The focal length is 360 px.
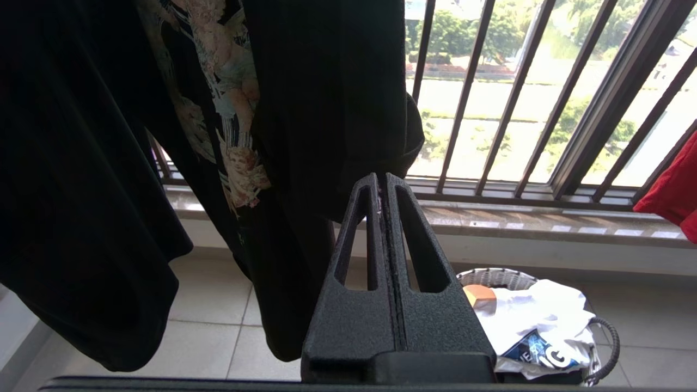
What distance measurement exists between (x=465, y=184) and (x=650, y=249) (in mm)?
644

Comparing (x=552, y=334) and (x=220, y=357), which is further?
(x=220, y=357)

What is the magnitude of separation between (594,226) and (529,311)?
50.9 centimetres

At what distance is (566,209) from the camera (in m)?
1.188

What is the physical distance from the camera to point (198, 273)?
135.8 cm

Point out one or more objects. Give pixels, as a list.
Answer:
- black printed T-shirt (228, 109)

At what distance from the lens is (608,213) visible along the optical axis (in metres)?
1.191

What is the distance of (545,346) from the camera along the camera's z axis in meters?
0.780

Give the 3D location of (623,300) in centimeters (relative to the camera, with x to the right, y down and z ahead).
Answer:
(100.0, 35.5, 127.7)

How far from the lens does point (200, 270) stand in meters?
1.366

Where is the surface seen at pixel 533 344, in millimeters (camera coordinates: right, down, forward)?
(408, 314, 779)

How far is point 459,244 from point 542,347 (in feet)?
1.589

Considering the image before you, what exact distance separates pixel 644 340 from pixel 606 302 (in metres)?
0.147

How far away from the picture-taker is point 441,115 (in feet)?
3.436

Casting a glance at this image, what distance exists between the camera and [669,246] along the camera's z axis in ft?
3.744

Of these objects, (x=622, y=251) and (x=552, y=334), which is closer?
(x=552, y=334)

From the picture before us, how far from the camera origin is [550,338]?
2.638ft
